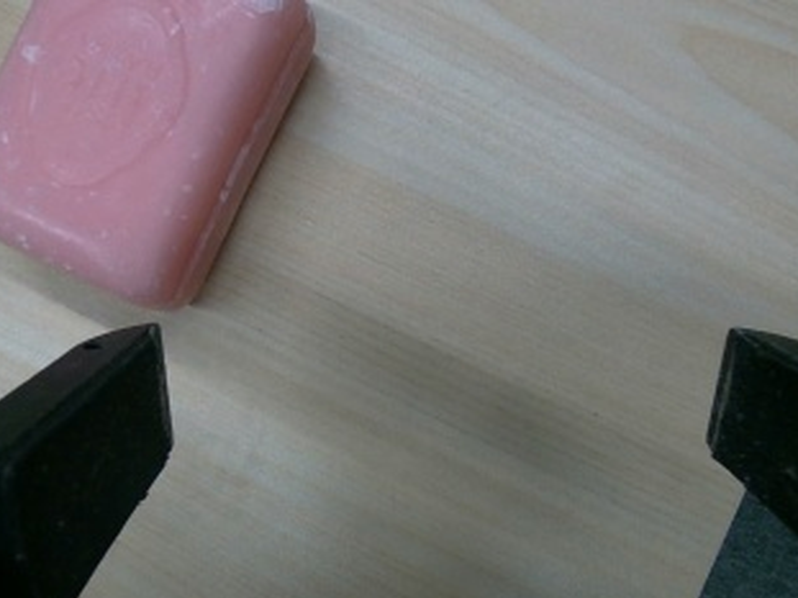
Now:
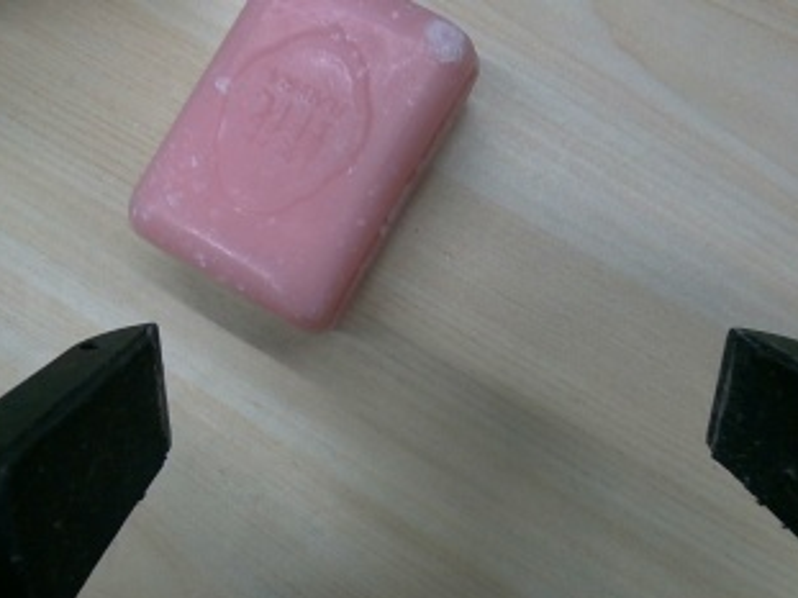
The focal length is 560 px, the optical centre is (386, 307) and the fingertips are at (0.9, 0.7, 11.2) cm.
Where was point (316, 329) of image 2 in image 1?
[162, 305]
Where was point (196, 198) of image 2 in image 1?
[10, 176]
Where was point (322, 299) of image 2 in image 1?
[154, 272]
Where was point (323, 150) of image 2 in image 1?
[140, 115]
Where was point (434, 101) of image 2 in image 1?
[258, 54]
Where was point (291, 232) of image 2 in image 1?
[113, 203]
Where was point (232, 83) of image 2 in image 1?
[40, 51]
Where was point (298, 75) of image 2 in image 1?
[109, 37]
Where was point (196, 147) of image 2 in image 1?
[6, 122]
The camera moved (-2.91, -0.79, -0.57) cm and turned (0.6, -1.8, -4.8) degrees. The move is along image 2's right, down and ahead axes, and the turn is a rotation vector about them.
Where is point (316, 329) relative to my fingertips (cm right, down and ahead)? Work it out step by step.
Same point in image 1: (162, 305)
Lens distortion: small
With the camera's turn undone = (162, 305) rotated by (-0.6, 1.8, 4.8) degrees = (183, 293)
Shift in x = 183 - 316 = -133 px
Pixels from centre = 183 - 386 = -203 px
Depth = (focal length * move right - pixels from centre * move ahead) / shift = (560 * (-2.91) - (-203) * (-0.57)) / (-133) = (-1629.6 - 115.71) / (-133) = -1745.31 / (-133) = 13.1 cm
Right of the camera = (x - centre x) * depth / focal length = (316 - 386) * 13.1 / 560 = -1.6 cm
Down from the camera = (y - centre y) * depth / focal length = (329 - 307) * 13.1 / 560 = 0.5 cm
Offset = (right, down, depth) - fingertips = (-1.6, 0.5, 13.1) - (0.9, 0.7, 11.2) = (-2.5, -0.2, 1.9) cm
Between the fingers? no
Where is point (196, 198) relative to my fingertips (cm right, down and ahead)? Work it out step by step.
Same point in image 1: (10, 176)
Lens distortion: small
With the camera's turn undone = (10, 176) rotated by (-0.6, 1.8, 4.8) degrees = (48, 155)
Shift in x = 48 - 196 = -148 px
Pixels from centre = 48 - 386 = -338 px
Depth = (focal length * move right - pixels from centre * move ahead) / shift = (560 * (-2.91) - (-338) * (-0.57)) / (-148) = (-1629.6 - 192.66) / (-148) = -1822.26 / (-148) = 12.3 cm
Right of the camera = (x - centre x) * depth / focal length = (196 - 386) * 12.3 / 560 = -4.2 cm
Down from the camera = (y - centre y) * depth / focal length = (198 - 307) * 12.3 / 560 = -2.4 cm
Offset = (right, down, depth) - fingertips = (-4.2, -2.4, 12.3) - (0.9, 0.7, 11.2) = (-5.1, -3.1, 1.1) cm
Between the fingers? no
